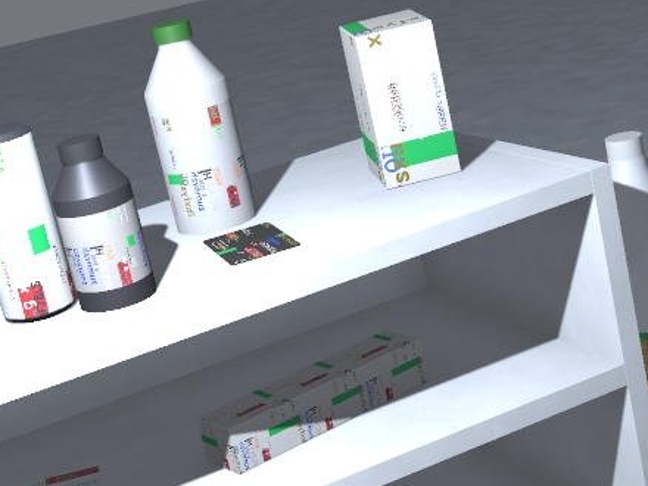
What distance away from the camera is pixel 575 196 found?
117.3cm

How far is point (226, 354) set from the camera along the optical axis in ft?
4.639

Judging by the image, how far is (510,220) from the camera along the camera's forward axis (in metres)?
1.152

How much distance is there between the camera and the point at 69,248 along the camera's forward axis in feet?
3.578

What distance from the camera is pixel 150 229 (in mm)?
1287

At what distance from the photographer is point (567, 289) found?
4.130 feet

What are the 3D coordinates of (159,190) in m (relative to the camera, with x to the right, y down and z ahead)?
(-0.298, -0.095, 2.872)

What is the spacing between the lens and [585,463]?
4.338 feet

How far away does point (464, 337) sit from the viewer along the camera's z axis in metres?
1.343

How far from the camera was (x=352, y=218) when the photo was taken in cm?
118.8
